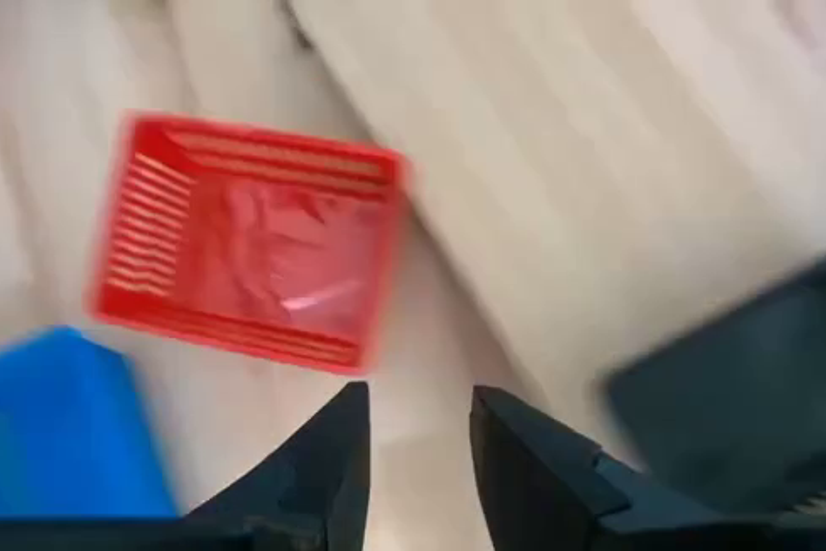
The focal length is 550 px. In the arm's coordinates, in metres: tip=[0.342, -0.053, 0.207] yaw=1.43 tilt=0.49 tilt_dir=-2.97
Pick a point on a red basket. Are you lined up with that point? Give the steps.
Red basket: at (255, 213)
Where the gripper would land: (452, 377)
Gap right in the picture ≈ -0.119 m
Gap up in the picture ≈ 0.100 m
Picture right, in the arm's axes = (cos(yaw), sin(yaw)) = (cos(1.43), sin(1.43)) = (0.140, 0.990)
Picture up, in the arm's axes = (-sin(yaw), cos(yaw)) = (-0.990, 0.140)
Move = gap right × picture right + gap up × picture up = -0.119 × (0.140, 0.990) + 0.100 × (-0.990, 0.140) = (-0.116, -0.104) m
Goal = tip + move = (0.342, -0.053) + (-0.116, -0.104) = (0.226, -0.157) m
Distance to move = √((-0.116)² + (-0.104)²) = 0.156 m
Lined up (within 0.02 m)? 0.156 ≥ 0.02, so no
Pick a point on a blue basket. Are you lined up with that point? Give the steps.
Blue basket: at (24, 431)
Where the gripper would land: (452, 377)
Gap right in the picture ≈ -0.273 m
Gap up in the picture ≈ -0.038 m
Picture right, in the arm's axes = (cos(yaw), sin(yaw)) = (cos(1.43), sin(1.43)) = (0.140, 0.990)
Picture up, in the arm's axes = (-sin(yaw), cos(yaw)) = (-0.990, 0.140)
Move = gap right × picture right + gap up × picture up = -0.273 × (0.140, 0.990) + (-0.038) × (-0.990, 0.140) = (-0.001, -0.276) m
Goal = tip + move = (0.342, -0.053) + (-0.001, -0.276) = (0.341, -0.329) m
Distance to move = √((-0.001)² + (-0.276)²) = 0.276 m
Lined up (within 0.02 m)? 0.276 ≥ 0.02, so no
